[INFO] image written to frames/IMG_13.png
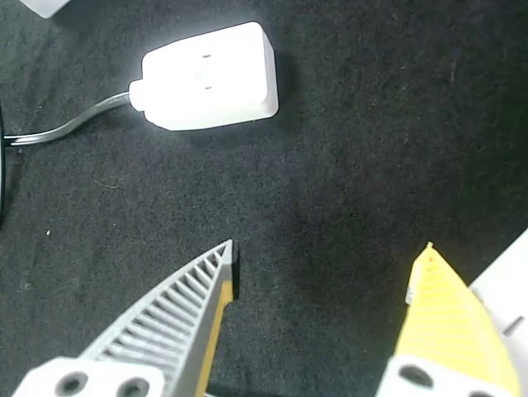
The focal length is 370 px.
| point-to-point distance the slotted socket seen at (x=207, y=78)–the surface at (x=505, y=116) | 3.5 inches. |
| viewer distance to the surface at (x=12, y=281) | 6.3 inches. |
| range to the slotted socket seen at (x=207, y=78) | 4.6 inches. |
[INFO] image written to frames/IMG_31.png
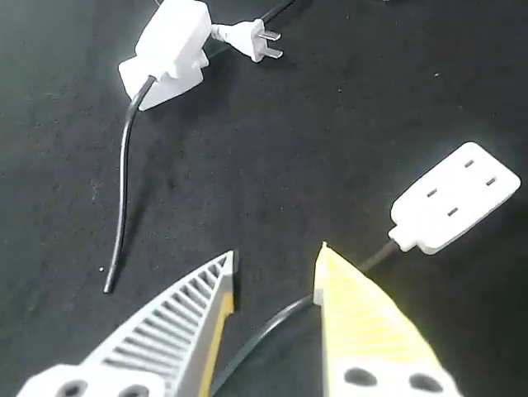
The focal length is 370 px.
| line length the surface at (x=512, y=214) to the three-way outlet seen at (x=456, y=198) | 1.2 inches. |
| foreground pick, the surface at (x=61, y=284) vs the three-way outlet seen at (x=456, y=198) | The three-way outlet seen at (x=456, y=198). |
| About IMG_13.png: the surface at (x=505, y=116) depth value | 4.2 inches. |
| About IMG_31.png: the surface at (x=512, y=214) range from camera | 6.3 inches. |
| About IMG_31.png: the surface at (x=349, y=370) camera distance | 3.0 inches. |
